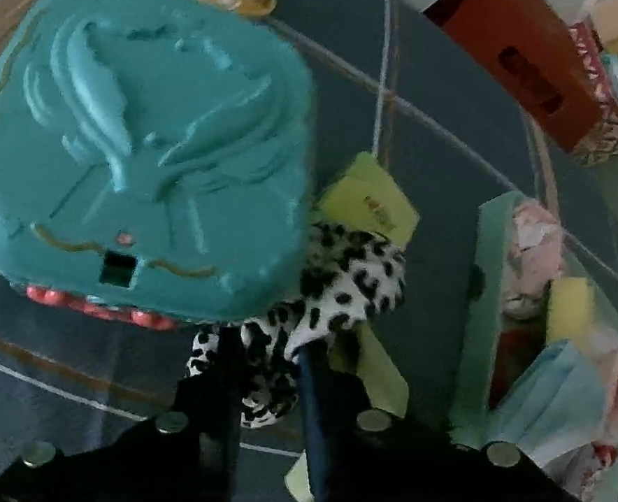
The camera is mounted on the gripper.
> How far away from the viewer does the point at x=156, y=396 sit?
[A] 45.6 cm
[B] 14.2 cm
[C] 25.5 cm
B
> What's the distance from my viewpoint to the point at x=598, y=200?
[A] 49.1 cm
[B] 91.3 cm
A
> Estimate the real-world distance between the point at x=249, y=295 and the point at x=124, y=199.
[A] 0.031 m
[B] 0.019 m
A
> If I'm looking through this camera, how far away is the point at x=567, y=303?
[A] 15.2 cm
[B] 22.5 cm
B
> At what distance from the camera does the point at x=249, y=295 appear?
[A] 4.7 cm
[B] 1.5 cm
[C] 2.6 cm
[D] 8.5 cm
D
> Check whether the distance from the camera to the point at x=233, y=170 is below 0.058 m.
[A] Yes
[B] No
B
